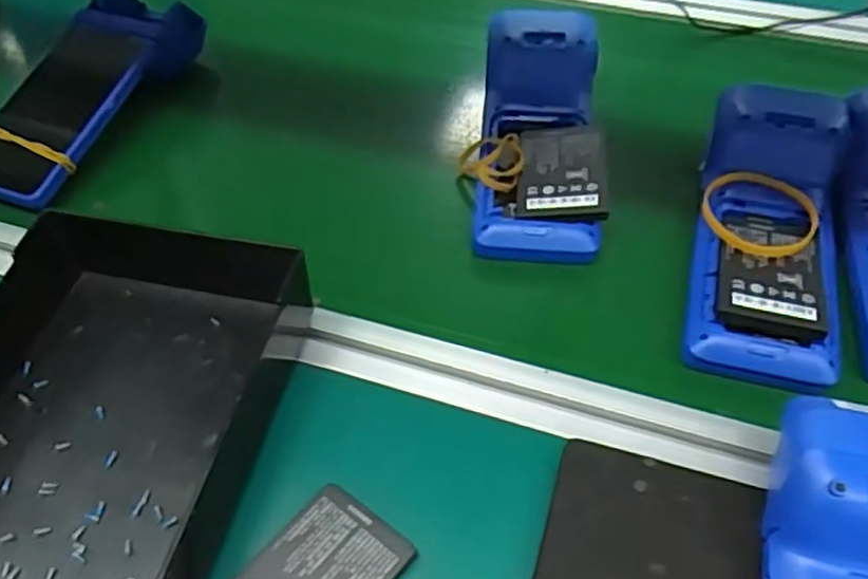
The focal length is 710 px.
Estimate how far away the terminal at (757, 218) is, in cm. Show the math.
Edges: (786, 88), (757, 382)
Actual size ≈ 18.2 cm
Apparent size = √((786 − 757)² + (382 − 88)²) = 295 px
Depth = focal length × actual size / apparent size = 710 × 18.2 / 295 = 43.8 cm
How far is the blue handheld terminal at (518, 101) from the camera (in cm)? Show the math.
Edges: (537, 9), (537, 262)
Actual size ≈ 17.9 cm
Apparent size = 262 − 9 = 253 px
Depth = focal length × actual size / apparent size = 710 × 17.9 / 253 = 50.2 cm
